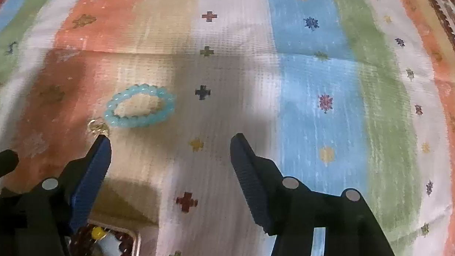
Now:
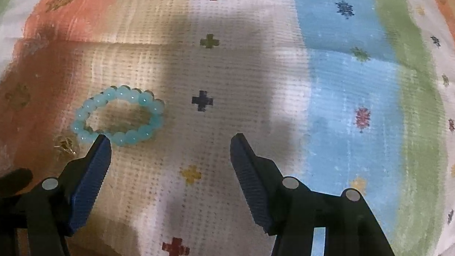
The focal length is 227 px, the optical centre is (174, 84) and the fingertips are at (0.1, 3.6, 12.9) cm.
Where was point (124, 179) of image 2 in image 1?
[146, 151]
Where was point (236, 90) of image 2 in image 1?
[227, 84]
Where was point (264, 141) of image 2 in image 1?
[249, 119]
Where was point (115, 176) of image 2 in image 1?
[139, 148]
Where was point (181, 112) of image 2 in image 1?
[188, 100]
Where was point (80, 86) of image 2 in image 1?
[108, 85]
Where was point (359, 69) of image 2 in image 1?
[320, 66]
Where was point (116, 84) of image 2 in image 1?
[138, 83]
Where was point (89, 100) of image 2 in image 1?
[117, 95]
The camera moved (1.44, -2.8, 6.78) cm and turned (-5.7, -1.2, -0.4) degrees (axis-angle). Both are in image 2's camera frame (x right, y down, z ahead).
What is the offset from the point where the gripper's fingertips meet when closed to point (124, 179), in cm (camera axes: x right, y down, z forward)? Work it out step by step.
Same point in image 1: (146, 151)
Lens distortion: too large to triangulate
Depth ~ 15.8 cm
Right of the camera ~ -3.8 cm
Down from the camera ~ 7.2 cm
Offset = (right, down, depth) - fingertips = (-3.8, 7.2, 15.8) - (0.1, 3.6, 12.9) = (-3.9, 3.6, 2.9) cm
If I closed now, would that point be between the fingertips? no
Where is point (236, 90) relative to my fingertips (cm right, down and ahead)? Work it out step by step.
Same point in image 1: (227, 84)
Lens distortion: small
With the camera's turn undone = (227, 84) rotated by (5.7, 1.2, 0.4) degrees = (232, 62)
Shift in y = 62 - 90 = -28 px
Pixels from centre = 62 - 84 = -22 px
Depth = (focal length * move down - pixels from centre * move ahead) / shift = (227 * (-2.8) - (-22) * 6.78) / (-28) = (-635.6 - (-149.16)) / (-28) = -486.44 / (-28) = 17.4 cm
Right of the camera ~ 4.9 cm
Down from the camera ~ 0.5 cm
Offset = (right, down, depth) - fingertips = (4.9, 0.5, 17.4) - (0.1, 3.6, 12.9) = (4.8, -3.1, 4.5) cm
If I closed now, would that point be between the fingertips? no
